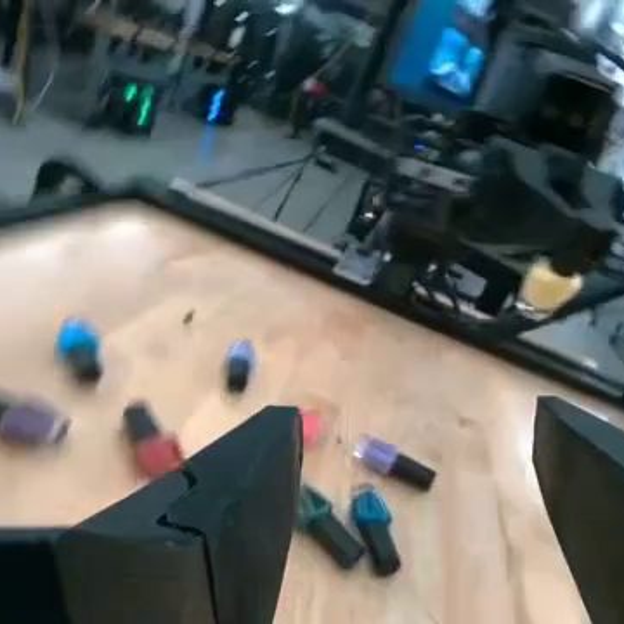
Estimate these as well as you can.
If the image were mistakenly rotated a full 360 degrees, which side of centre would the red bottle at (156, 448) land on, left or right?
left

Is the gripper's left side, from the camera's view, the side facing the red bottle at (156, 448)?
yes

